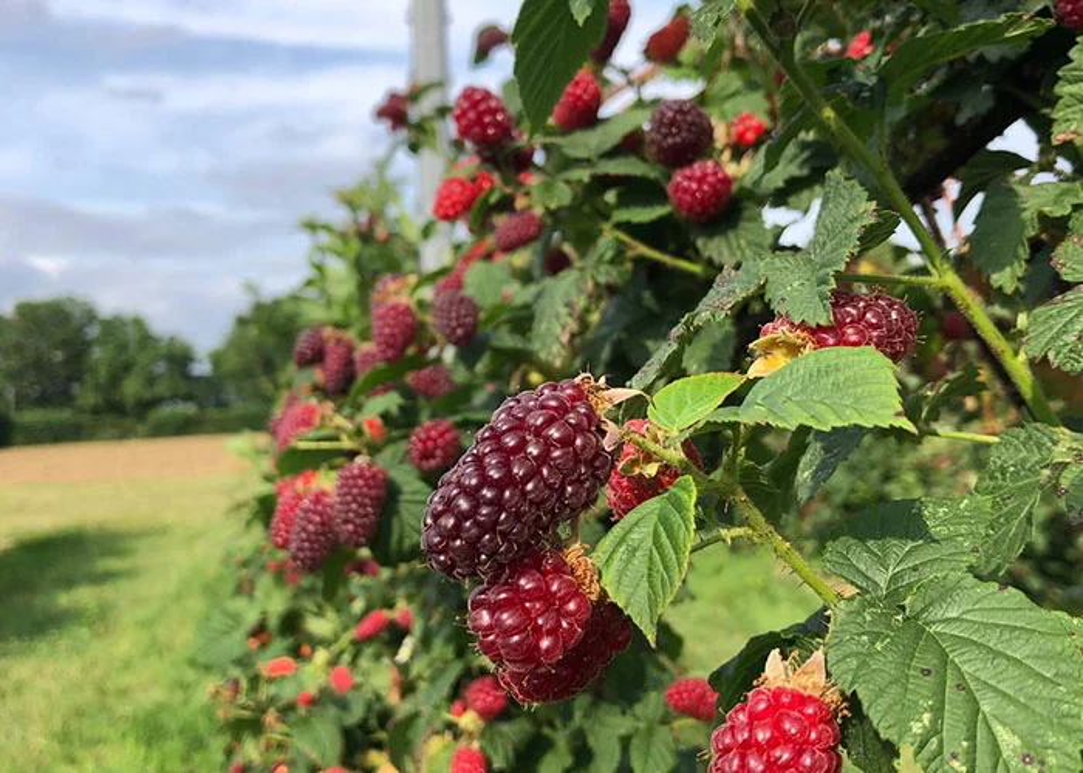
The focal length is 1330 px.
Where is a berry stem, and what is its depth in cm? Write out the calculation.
Position in the image: (659, 254)
Endpoints: (605, 231), (714, 275)
Apparent span = sqrt((714 - 605)**2 + (275 - 231)**2) = 118 px
Physical span ~ 3.7 cm
Depth = focal length * physical span / apparent span = 1330 * 3.7 / 118 = 41.7 cm
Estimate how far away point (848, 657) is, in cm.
23.0
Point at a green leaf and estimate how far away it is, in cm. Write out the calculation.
Position in the image: (828, 391)
Endpoints: (715, 412), (898, 387)
Apparent span = sqrt((898 - 715)**2 + (412 - 387)**2) = 185 px
Physical span ~ 3.1 cm
Depth = focal length * physical span / apparent span = 1330 * 3.1 / 185 = 22.3 cm
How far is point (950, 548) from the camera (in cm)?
25.1
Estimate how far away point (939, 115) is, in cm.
38.5
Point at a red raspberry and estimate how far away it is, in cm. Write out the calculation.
Position in the image: (517, 481)
Endpoints: (435, 568), (590, 402)
Apparent span = sqrt((590 - 435)**2 + (568 - 402)**2) = 227 px
Physical span ~ 4.1 cm
Depth = focal length * physical span / apparent span = 1330 * 4.1 / 227 = 24.0 cm
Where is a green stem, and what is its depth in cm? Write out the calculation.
Position in the image: (783, 548)
Endpoints: (735, 493), (834, 603)
Apparent span = sqrt((834 - 735)**2 + (603 - 493)**2) = 148 px
Physical span ~ 2.7 cm
Depth = focal length * physical span / apparent span = 1330 * 2.7 / 148 = 24.3 cm
